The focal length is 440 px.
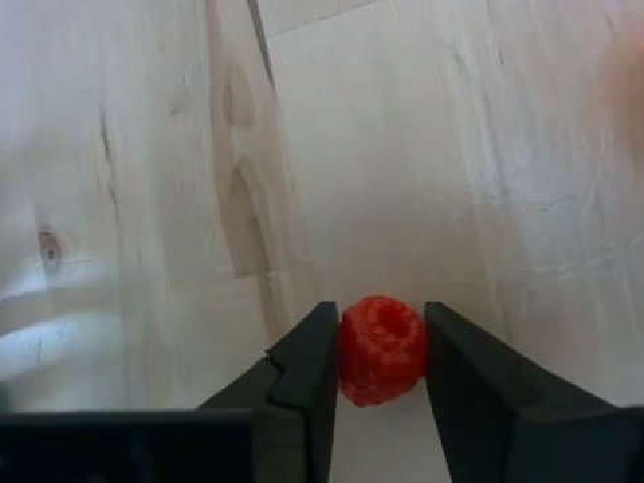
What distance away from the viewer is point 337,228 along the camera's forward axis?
128 millimetres

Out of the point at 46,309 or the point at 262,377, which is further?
the point at 46,309

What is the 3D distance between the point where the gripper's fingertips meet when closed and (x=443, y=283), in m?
0.024

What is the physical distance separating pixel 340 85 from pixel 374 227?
4.3cm

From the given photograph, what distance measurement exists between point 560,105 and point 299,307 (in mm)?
92

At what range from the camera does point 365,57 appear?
126 mm

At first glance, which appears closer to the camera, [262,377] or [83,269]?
[262,377]

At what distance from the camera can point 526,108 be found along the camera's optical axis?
11.5 cm

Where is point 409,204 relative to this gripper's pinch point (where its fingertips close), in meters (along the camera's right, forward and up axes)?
(0.011, 0.014, 0.031)

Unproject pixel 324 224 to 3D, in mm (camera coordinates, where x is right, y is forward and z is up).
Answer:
(1, 129, 5)

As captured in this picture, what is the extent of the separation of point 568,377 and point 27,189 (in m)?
0.184

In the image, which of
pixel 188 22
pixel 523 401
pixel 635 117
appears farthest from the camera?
pixel 188 22

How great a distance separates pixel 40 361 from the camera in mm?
156

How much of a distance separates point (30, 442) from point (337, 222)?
0.325 ft

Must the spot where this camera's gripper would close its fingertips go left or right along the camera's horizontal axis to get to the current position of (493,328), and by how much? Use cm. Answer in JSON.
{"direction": "right", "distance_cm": 3.3}

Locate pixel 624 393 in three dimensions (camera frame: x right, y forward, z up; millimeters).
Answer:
(79, 109, -40)

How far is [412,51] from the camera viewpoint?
0.122 m

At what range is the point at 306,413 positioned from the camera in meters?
0.060

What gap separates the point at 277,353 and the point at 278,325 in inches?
2.28

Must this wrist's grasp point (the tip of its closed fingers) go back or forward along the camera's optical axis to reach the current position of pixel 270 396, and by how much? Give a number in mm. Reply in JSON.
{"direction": "back", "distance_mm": 47}

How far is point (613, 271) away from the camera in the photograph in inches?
4.31

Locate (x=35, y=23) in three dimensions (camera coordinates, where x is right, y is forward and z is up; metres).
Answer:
(-0.100, 0.155, 0.076)

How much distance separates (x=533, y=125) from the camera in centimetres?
11.4

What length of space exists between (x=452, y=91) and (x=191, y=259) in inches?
3.69

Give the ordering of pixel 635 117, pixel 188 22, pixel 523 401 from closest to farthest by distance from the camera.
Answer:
pixel 523 401
pixel 635 117
pixel 188 22

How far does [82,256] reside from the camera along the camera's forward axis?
151 mm

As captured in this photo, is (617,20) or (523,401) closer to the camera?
(523,401)
